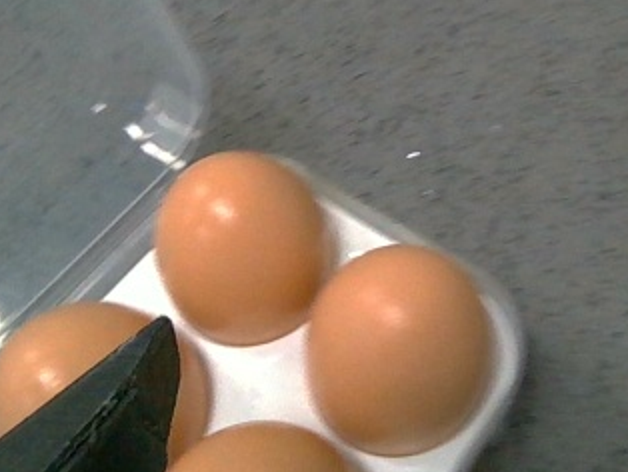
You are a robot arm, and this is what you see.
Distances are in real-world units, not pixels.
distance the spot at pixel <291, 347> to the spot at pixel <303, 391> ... 0.4 inches
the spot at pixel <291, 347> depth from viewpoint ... 7.3 inches
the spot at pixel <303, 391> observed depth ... 7.1 inches
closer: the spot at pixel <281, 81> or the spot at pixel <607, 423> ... The spot at pixel <607, 423>
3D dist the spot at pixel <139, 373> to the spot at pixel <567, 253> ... 6.2 inches
